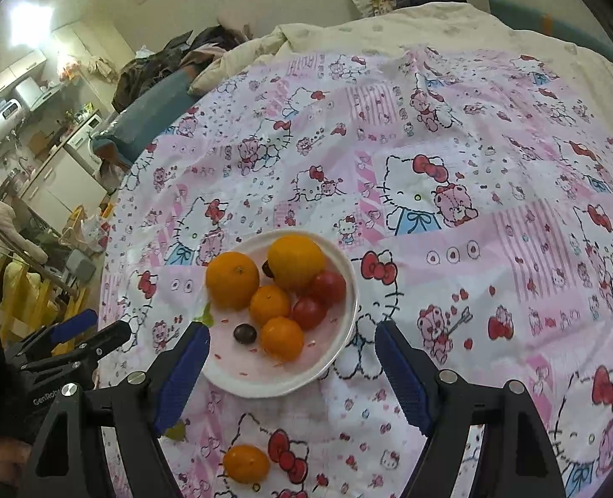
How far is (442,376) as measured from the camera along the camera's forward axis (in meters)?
0.071

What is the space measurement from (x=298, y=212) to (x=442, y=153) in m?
0.218

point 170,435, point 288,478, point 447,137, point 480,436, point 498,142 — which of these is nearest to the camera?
point 480,436

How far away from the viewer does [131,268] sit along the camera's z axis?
36.9cm

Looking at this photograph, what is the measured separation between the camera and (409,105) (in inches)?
13.68

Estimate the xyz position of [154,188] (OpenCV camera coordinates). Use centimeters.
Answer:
(-31.3, -12.9, 46.6)

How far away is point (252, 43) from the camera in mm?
712

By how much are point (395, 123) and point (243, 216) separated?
27.6 cm

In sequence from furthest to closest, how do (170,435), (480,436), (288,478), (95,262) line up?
(95,262)
(170,435)
(288,478)
(480,436)

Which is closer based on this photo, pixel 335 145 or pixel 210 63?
pixel 335 145

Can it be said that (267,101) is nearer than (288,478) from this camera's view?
No

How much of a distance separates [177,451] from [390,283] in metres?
0.301

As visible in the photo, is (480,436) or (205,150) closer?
(480,436)

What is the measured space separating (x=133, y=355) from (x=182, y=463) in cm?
16.5

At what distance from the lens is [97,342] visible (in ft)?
0.447

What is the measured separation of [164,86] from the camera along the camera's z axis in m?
0.558

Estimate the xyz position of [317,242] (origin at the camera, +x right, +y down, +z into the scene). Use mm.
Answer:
(12, -7, 292)

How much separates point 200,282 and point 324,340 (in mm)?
188

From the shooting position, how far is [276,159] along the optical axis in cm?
41.8

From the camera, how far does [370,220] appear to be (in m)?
0.299

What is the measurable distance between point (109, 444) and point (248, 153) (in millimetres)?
526

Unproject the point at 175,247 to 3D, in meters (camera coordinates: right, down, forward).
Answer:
(-0.204, -0.004, 0.369)

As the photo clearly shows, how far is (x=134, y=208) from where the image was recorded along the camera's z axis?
1.470ft
